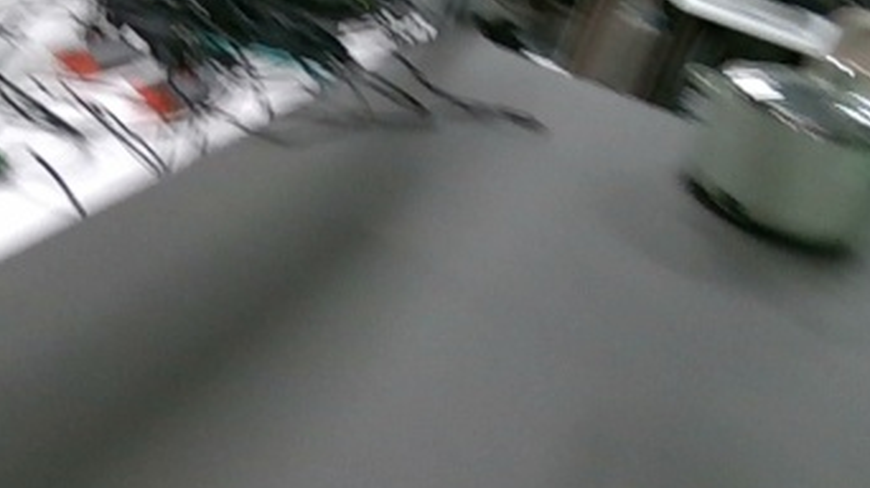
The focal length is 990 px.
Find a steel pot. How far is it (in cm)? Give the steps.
Position in the image: (794, 148)
Opposite edges: (781, 238), (827, 85)
Span in the image = √((827 - 781)² + (238 - 85)²) = 160 px
Actual span ≈ 18.6 cm
Depth = focal length × actual span / span in the image = 990 × 18.6 / 160 = 115.1 cm
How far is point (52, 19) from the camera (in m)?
1.180
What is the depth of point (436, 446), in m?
0.679
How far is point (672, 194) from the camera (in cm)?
118.8
